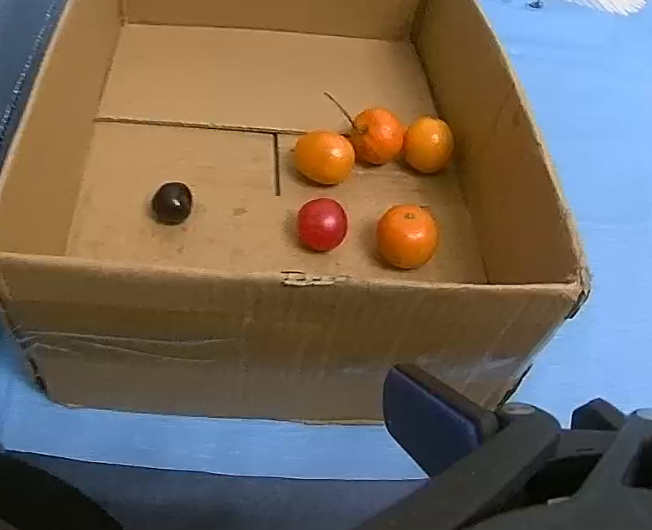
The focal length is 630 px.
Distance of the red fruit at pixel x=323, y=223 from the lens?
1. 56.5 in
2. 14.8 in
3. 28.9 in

2

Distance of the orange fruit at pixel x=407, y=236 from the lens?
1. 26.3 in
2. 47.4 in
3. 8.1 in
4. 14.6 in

4

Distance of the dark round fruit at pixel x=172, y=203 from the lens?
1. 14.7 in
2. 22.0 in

1

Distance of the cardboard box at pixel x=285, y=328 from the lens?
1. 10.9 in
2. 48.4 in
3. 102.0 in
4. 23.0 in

1

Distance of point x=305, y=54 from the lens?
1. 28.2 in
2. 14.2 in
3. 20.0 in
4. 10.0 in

3

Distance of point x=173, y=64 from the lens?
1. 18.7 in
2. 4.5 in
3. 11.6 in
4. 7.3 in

1

